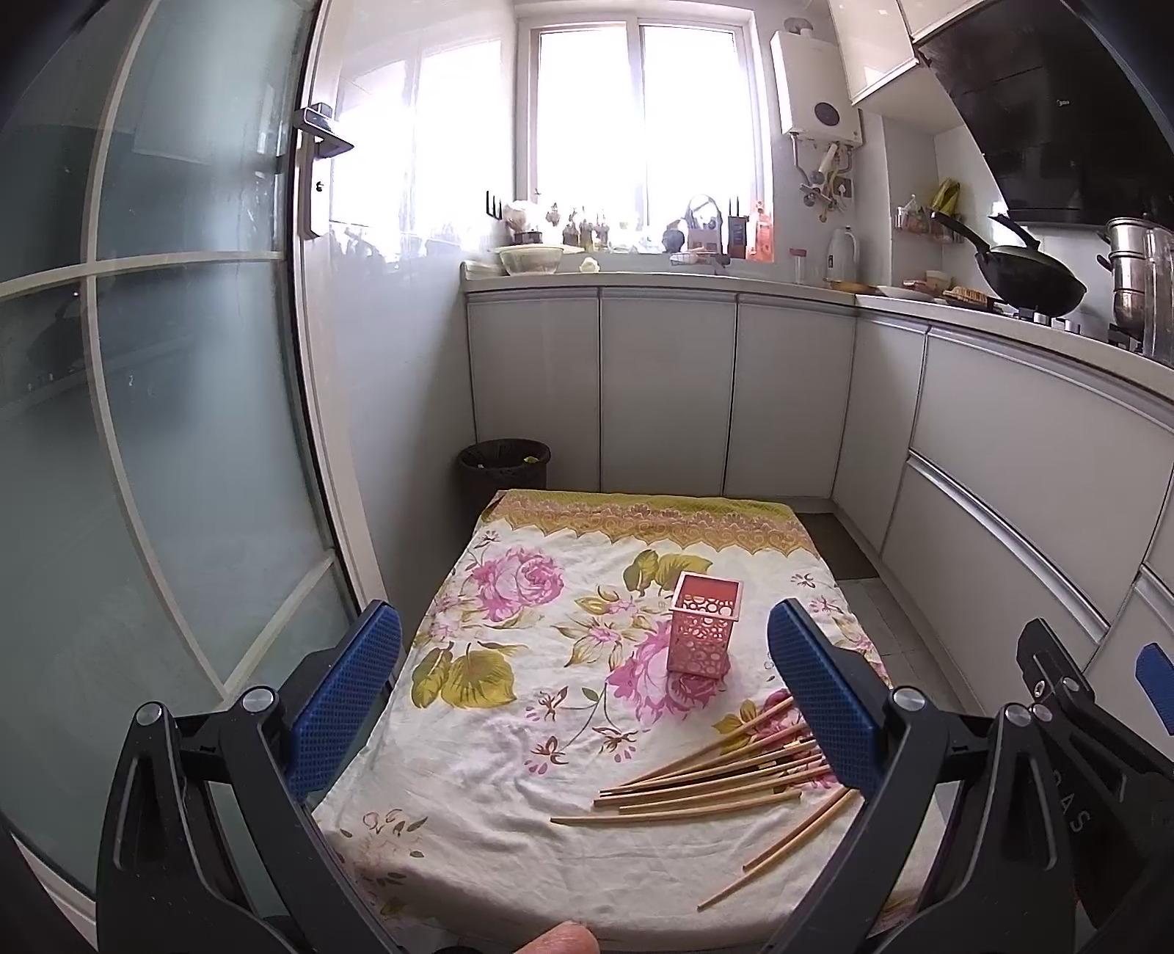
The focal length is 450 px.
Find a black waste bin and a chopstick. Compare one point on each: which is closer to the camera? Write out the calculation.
Black waste bin: pixel (486, 455), depth ~ 134.5 cm
Chopstick: pixel (784, 796), depth ~ 32.4 cm
Comparison: 32.4 < 134.5
Closer: chopstick
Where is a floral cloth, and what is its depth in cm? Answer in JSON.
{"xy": [536, 693], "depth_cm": 47.6}
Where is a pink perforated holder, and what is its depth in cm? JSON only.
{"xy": [715, 617], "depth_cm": 45.4}
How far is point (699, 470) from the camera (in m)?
1.42
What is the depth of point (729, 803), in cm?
32.8
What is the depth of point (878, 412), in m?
1.09
